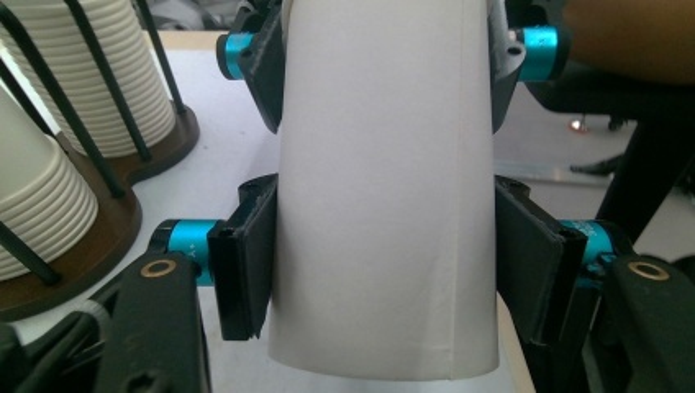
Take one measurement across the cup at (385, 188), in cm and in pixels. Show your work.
Physical size ~ 5.3 cm
Edge pixels: (278, 187), (494, 191)
Size in the image = sqrt((494 - 278)**2 + (191 - 187)**2) = 216 px
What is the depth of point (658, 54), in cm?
25.8
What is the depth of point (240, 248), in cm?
7.3
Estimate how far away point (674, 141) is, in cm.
31.5
